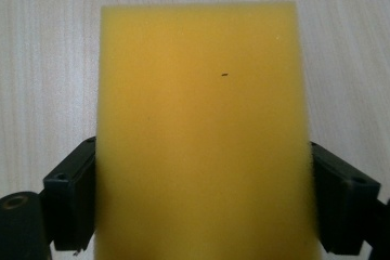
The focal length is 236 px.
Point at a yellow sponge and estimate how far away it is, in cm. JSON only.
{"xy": [204, 124], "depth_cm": 6.7}
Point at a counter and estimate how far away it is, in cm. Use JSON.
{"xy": [31, 81], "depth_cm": 11.6}
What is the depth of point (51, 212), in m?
0.063
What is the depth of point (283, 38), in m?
0.071
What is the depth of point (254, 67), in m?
0.069
